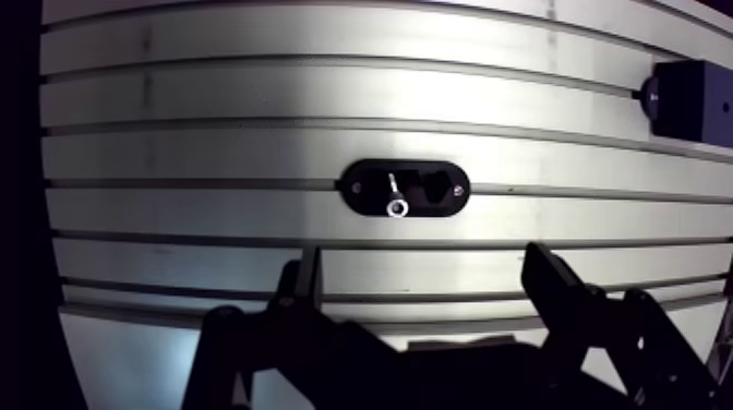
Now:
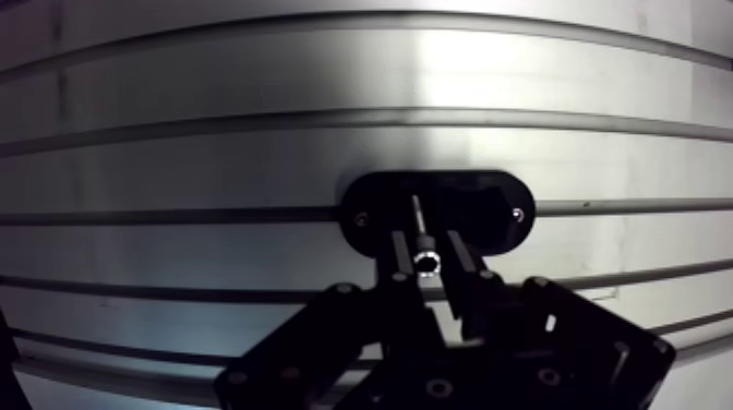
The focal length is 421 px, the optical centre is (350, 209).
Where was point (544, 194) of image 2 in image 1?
[478, 179]
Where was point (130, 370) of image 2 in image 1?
[169, 306]
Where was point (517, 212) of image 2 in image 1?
[458, 188]
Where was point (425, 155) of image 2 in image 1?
[399, 149]
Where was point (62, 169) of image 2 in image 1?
[139, 145]
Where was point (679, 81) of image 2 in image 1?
[582, 105]
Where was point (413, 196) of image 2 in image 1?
[390, 174]
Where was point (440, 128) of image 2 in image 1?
[409, 132]
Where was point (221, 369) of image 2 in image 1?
[246, 301]
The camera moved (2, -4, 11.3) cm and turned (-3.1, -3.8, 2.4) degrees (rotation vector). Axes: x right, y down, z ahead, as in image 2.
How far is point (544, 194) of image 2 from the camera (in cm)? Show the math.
Same point in image 1: (478, 179)
Lens distortion: too large to triangulate
Depth: about 21.6 cm
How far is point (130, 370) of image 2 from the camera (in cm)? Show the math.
Same point in image 1: (169, 306)
Lens distortion: too large to triangulate
Depth: about 25.9 cm
